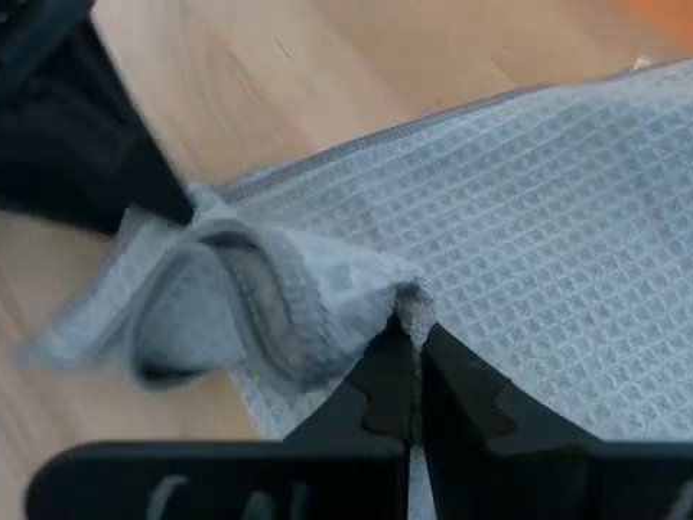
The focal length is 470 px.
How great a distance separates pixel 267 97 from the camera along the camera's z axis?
225mm

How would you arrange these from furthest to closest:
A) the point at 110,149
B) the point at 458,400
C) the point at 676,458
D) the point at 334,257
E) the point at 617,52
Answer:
the point at 617,52, the point at 110,149, the point at 334,257, the point at 458,400, the point at 676,458

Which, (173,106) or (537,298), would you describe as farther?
(173,106)

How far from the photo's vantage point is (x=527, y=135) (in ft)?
0.615

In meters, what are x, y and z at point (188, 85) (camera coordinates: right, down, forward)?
(-0.077, -0.085, 0.232)

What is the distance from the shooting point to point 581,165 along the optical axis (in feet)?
0.593

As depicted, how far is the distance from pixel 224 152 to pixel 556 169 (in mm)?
145

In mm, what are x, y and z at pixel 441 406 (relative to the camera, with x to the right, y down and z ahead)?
(15, 24, 75)

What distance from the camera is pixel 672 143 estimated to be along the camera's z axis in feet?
0.558

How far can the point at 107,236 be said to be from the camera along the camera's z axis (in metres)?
0.195

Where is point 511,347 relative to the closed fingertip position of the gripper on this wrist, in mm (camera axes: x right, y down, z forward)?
(41, 12, 53)

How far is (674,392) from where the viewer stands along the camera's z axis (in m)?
0.151

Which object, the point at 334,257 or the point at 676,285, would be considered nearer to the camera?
the point at 334,257

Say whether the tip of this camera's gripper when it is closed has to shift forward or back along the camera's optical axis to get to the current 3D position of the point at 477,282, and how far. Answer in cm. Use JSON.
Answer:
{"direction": "forward", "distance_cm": 6.2}

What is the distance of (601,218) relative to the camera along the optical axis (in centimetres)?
17.4

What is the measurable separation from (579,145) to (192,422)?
0.188 meters

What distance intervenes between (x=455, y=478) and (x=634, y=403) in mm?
118

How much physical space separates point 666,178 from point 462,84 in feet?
0.317

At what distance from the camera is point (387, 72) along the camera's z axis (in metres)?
0.223

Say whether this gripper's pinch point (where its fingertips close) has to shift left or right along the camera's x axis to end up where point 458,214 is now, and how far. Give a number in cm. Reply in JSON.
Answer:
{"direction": "right", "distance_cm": 2.7}

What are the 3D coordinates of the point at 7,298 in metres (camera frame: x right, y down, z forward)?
(-0.144, 0.016, 0.207)

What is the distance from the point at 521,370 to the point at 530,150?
8.8cm

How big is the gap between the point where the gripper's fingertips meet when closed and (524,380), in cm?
7.1

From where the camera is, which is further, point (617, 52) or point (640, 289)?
point (617, 52)

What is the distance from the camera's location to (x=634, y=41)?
0.706ft

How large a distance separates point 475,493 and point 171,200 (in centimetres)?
15.5

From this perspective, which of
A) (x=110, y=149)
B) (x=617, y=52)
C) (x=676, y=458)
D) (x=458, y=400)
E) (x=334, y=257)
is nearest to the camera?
(x=676, y=458)
